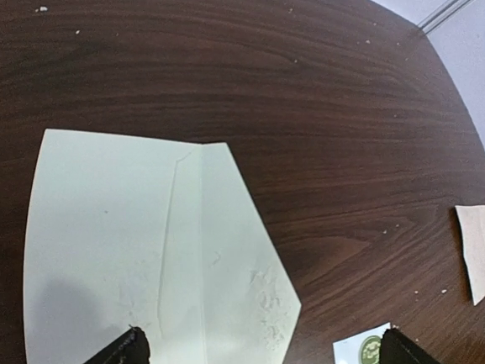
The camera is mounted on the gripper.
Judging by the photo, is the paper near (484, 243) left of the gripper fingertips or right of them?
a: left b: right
b
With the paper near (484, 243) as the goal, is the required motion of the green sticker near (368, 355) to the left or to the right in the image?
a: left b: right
b
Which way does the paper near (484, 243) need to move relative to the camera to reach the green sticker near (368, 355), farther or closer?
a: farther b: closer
b
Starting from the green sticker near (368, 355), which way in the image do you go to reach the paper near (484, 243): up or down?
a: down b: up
b
